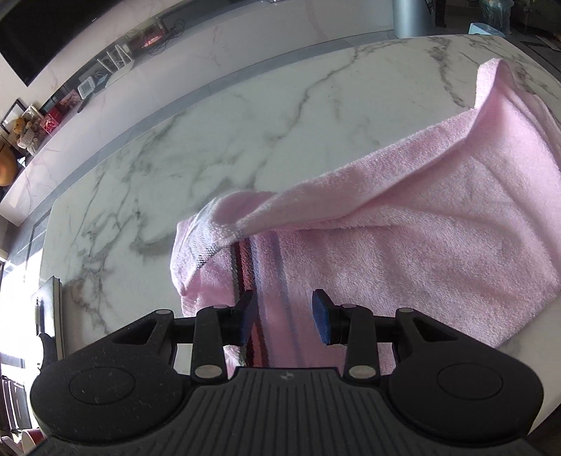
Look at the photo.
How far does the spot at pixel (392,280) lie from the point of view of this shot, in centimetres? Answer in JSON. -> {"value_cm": 19.1}
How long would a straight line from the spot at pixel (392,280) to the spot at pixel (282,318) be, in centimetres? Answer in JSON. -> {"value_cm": 9.1}
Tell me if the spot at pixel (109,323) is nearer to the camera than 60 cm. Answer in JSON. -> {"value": true}
